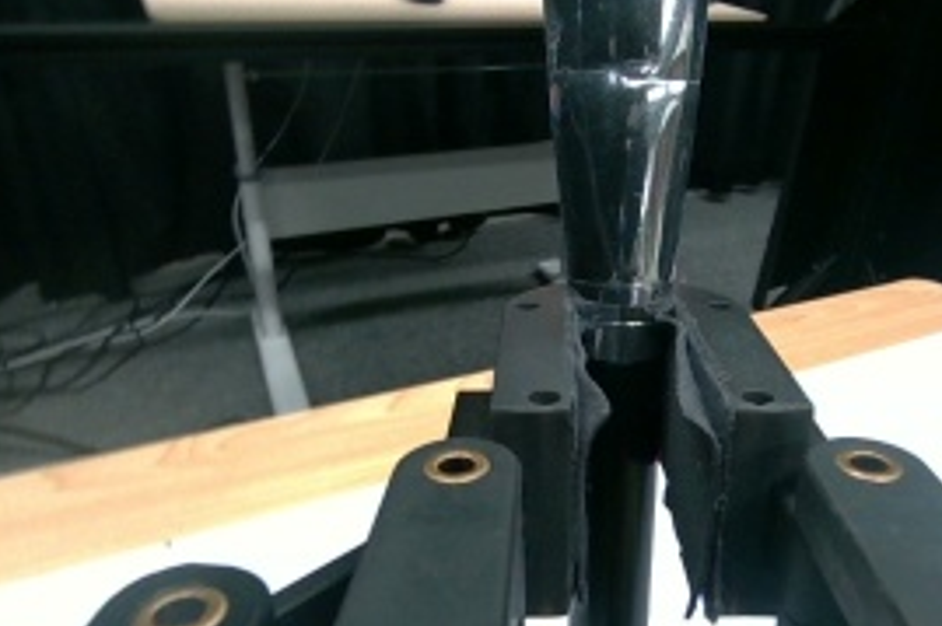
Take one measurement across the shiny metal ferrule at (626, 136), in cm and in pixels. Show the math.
Actual span ~ 1.5 cm
Edge pixels: (555, 136), (691, 136)
Span in pixels = 691 - 555 = 136 px
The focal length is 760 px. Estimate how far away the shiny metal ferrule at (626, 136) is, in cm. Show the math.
Depth = focal length * actual span / span in pixels = 760 * 1.5 / 136 = 8.4 cm
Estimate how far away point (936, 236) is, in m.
1.21
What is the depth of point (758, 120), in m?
2.56
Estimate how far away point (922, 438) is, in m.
0.41
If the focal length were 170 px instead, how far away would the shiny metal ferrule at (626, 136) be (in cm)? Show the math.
Depth = focal length * actual span / span in pixels = 170 * 1.5 / 136 = 1.9 cm
